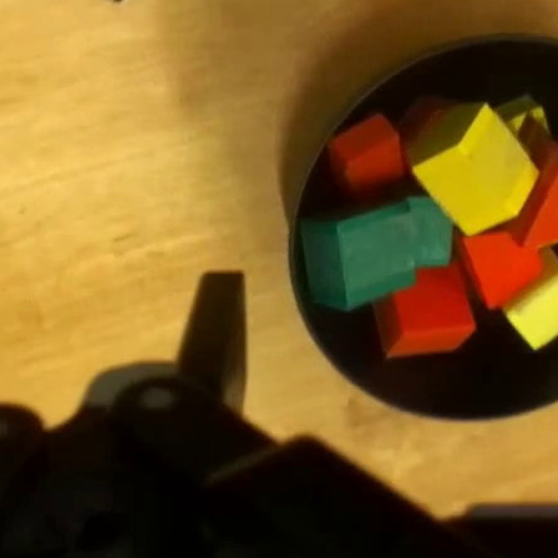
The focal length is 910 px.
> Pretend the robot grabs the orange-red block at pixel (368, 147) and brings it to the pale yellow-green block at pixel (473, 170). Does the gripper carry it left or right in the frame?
Right
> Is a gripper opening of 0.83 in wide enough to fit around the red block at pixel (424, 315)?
No
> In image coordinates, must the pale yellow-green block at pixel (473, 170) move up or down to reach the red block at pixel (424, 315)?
Down
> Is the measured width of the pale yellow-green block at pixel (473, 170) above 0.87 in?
Yes
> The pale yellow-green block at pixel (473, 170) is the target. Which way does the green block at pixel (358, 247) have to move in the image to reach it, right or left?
Right
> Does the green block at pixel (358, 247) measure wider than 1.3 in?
Yes
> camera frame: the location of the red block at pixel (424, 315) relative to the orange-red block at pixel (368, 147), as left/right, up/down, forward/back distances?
Right 1.0 in, down 2.9 in and forward 0.8 in
